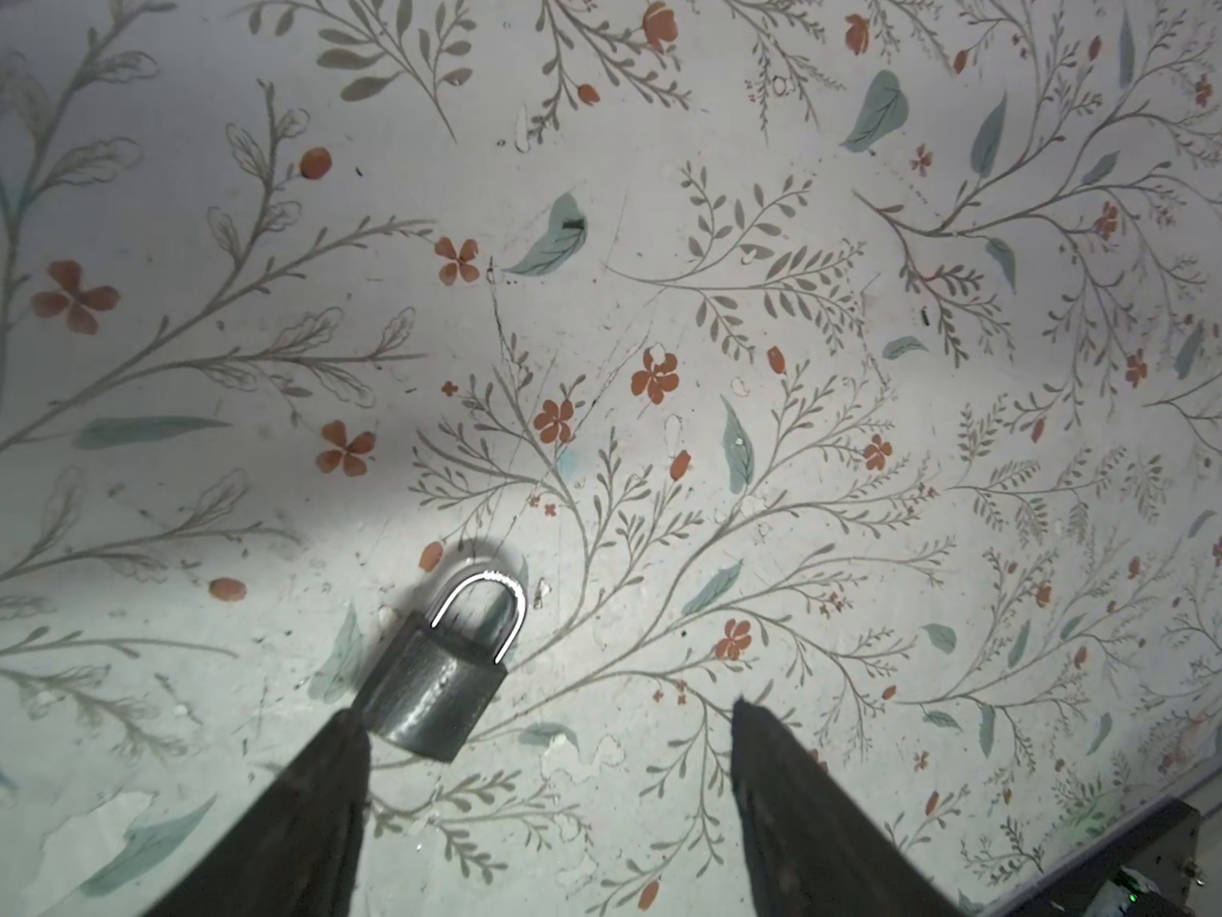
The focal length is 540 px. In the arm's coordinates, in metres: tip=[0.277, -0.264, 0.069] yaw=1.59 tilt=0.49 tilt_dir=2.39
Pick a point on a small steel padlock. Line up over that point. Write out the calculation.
Small steel padlock: pixel (437, 678)
Spot straight below the gripper: (471, 591)
Error right in the image ≈ -0.012 m
Error up in the image ≈ -0.016 m
Image right, in the arm's axes = (cos(yaw), sin(yaw)) = (cos(1.59), sin(1.59)) = (-0.019, 1.000)
Image up, in the arm's axes = (-sin(yaw), cos(yaw)) = (-1.000, -0.019)
Move = error right × image right + error up × image up = -0.012 × (-0.019, 1.000) + (-0.016) × (-1.000, -0.019) = (0.016, -0.012) m
Target = tip + move = (0.277, -0.264) + (0.016, -0.012) = (0.293, -0.276) m
Distance to move = √(0.016² + (-0.012)²) = 0.02000 m
Lined up before moving (within 0.02 m)? 0.02000 ≥ 0.02, so no
